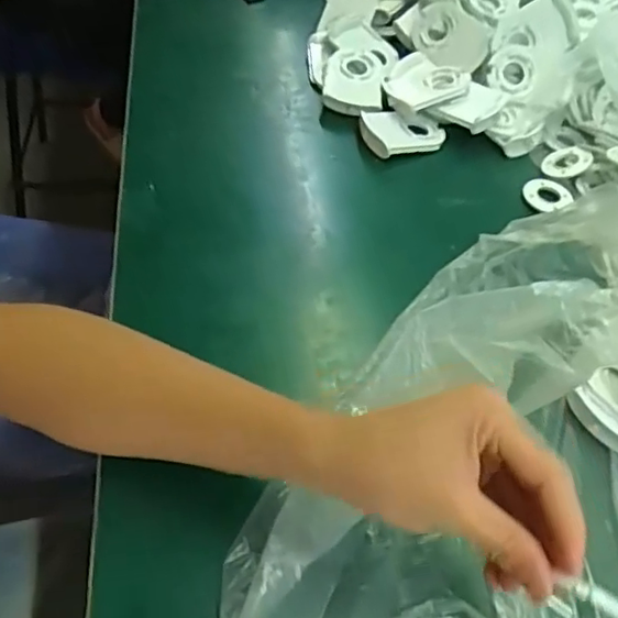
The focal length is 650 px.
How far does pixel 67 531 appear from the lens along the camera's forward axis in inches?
22.14

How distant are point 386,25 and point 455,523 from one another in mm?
614

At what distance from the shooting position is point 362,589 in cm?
36.2

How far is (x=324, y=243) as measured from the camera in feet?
1.796

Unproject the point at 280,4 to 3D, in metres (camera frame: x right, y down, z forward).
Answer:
(-0.033, -0.362, 0.777)

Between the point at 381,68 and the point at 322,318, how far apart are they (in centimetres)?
32.7

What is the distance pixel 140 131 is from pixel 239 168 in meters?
0.104

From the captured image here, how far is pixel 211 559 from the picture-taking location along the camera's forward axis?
14.49 inches

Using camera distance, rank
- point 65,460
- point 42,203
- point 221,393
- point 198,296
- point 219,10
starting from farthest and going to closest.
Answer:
1. point 42,203
2. point 65,460
3. point 219,10
4. point 198,296
5. point 221,393

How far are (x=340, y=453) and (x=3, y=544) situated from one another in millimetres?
360

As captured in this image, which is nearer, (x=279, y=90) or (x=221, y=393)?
(x=221, y=393)

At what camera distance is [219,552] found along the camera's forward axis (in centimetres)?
37.0

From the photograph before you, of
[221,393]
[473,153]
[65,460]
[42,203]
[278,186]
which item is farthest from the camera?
[42,203]

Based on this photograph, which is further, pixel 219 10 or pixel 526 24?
pixel 219 10

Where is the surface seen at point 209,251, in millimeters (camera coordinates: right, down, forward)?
(-80, -46, 524)

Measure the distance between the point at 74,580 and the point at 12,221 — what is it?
0.970 metres

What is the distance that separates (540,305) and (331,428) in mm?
180

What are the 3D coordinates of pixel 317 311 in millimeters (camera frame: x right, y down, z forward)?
(6, 2, 494)

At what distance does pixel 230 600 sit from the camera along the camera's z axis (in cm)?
35.0

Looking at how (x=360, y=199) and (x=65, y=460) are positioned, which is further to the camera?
(x=65, y=460)

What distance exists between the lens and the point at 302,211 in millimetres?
560

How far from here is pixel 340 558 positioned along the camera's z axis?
0.369 m

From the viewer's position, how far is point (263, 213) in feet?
1.796
